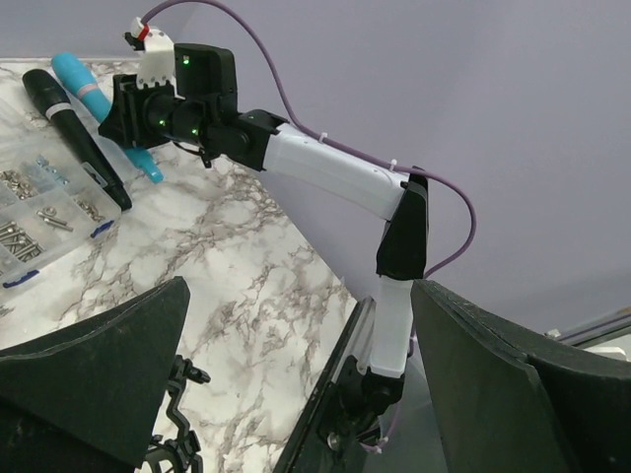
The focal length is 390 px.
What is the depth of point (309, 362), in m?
0.707
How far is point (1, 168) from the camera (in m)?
0.478
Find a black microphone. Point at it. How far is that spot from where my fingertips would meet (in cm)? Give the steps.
Where the fingertips would meet: pixel (301, 290), depth ≈ 14.9 cm
Black microphone: pixel (44, 91), depth ≈ 54.5 cm
Forward = object depth − fingertip depth = 54.5 − 14.9 = 39.6 cm
Right of the fingertips ≈ -38.4 cm
Down from the fingertips ≈ -23.3 cm
Total distance = √(forward² + right² + down²) = √(39.6² + (-38.4)² + (-23.3)²) = 59.9 cm
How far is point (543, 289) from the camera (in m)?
0.808
